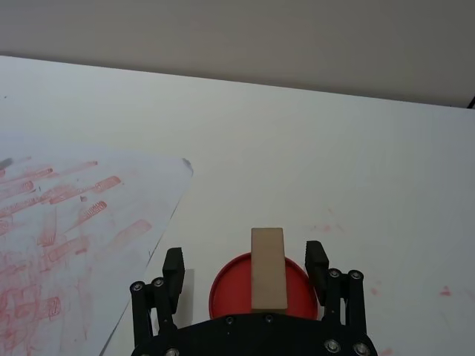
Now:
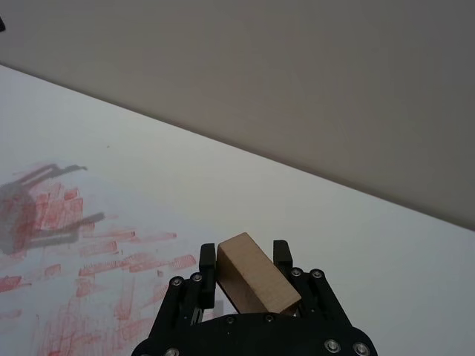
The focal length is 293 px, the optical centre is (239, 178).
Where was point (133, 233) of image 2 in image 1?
[50, 169]
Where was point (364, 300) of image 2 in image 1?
[293, 179]
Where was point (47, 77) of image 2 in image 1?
out of view
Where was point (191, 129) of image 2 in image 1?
[103, 65]
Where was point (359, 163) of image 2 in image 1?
[278, 60]
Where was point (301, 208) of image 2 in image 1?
[226, 113]
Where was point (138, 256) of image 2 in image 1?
[58, 188]
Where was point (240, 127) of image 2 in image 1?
[153, 50]
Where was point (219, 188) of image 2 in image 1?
[138, 112]
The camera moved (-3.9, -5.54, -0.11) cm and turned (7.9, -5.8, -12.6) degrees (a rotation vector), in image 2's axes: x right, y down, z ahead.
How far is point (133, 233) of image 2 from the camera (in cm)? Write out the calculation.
Match in image 1: (50, 169)
Lens distortion: small
With the camera's turn undone = (50, 169) rotated by (-7.9, 5.8, 12.6) degrees = (92, 173)
Shift in y = 173 − 233 = -60 px
Pixels from centre = 173 − 178 = -5 px
Depth = (focal length × move down − pixels from centre × move ahead) / shift = (293 × (-5.54) − (-5) × (-0.11)) / (-60) = (-1623.22 − 0.55) / (-60) = -1623.77 / (-60) = 27.1 cm
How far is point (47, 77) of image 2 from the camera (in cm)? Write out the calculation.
Match in image 1: out of view, so can't triangulate
Depth by eye ≈ 47.2 cm
